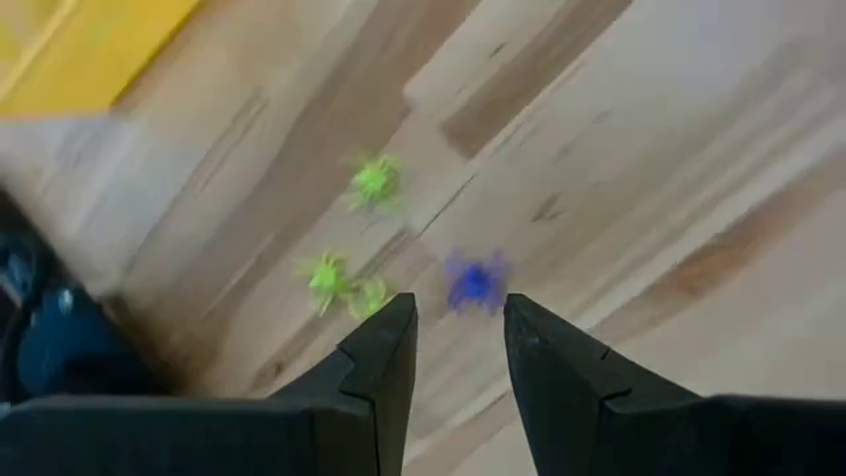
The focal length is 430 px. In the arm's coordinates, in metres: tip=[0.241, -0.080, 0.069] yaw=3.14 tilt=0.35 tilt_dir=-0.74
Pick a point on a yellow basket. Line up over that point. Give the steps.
Yellow basket: at (81, 45)
Spot straight below the gripper: (499, 264)
Offset right in the image ≈ -0.177 m
Offset up in the image ≈ 0.097 m
Image right, in the arm's axes = (cos(yaw), sin(yaw)) = (cos(3.14), sin(3.14)) = (-1.000, 0.002)
Image up, in the arm's axes = (-sin(yaw), cos(yaw)) = (-0.002, -1.000)
Move = offset right × image right + offset up × image up = -0.177 × (-1.000, 0.002) + 0.097 × (-0.002, -1.000) = (0.177, -0.097) m
Target = tip + move = (0.241, -0.080) + (0.177, -0.097) = (0.418, -0.177) m
Length of the move = √(0.177² + (-0.097)²) = 0.202 m
Lined up before moving (within 0.02 m)? 0.202 ≥ 0.02, so no
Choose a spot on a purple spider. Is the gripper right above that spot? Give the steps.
Purple spider: at (477, 278)
Spot straight below the gripper: (499, 264)
Offset right in the image ≈ -0.010 m
Offset up in the image ≈ -0.007 m
Image right, in the arm's axes = (cos(yaw), sin(yaw)) = (cos(3.14), sin(3.14)) = (-1.000, 0.002)
Image up, in the arm's axes = (-sin(yaw), cos(yaw)) = (-0.002, -1.000)
Move = offset right × image right + offset up × image up = -0.010 × (-1.000, 0.002) + (-0.007) × (-0.002, -1.000) = (0.010, 0.007) m
Target = tip + move = (0.241, -0.080) + (0.010, 0.007) = (0.251, -0.073) m
Length of the move = √(0.010² + 0.007²) = 0.012 m
Lined up (within 0.02 m)? 0.012 < 0.02, so yes
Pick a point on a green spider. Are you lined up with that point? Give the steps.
Green spider: at (377, 177)
Spot straight below the gripper: (499, 264)
Offset right in the image ≈ -0.057 m
Offset up in the image ≈ 0.039 m
Image right, in the arm's axes = (cos(yaw), sin(yaw)) = (cos(3.14), sin(3.14)) = (-1.000, 0.002)
Image up, in the arm's axes = (-sin(yaw), cos(yaw)) = (-0.002, -1.000)
Move = offset right × image right + offset up × image up = -0.057 × (-1.000, 0.002) + 0.039 × (-0.002, -1.000) = (0.057, -0.039) m
Target = tip + move = (0.241, -0.080) + (0.057, -0.039) = (0.298, -0.119) m
Length of the move = √(0.057² + (-0.039)²) = 0.069 m
Lined up (within 0.02 m)? 0.069 ≥ 0.02, so no
